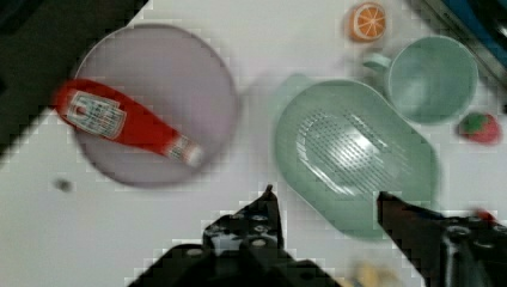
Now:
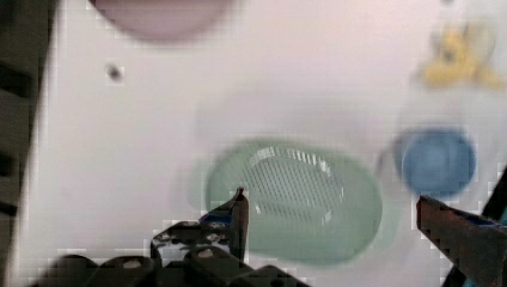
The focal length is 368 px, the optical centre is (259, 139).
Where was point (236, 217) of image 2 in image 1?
on the gripper
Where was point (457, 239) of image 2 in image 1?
on the gripper
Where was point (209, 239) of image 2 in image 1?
on the gripper
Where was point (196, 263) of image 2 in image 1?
on the gripper
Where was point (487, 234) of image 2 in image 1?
on the gripper
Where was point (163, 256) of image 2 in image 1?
on the gripper
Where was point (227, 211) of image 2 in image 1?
on the gripper
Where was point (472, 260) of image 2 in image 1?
on the gripper
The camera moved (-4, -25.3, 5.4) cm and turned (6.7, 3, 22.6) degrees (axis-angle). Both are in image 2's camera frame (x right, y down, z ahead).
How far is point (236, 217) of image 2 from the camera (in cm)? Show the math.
Match in image 1: it moves with the camera, so can't triangulate
Depth by eye ≈ 13.1 cm
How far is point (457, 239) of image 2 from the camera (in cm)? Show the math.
Match in image 1: it moves with the camera, so can't triangulate
Depth by eye ≈ 14.1 cm
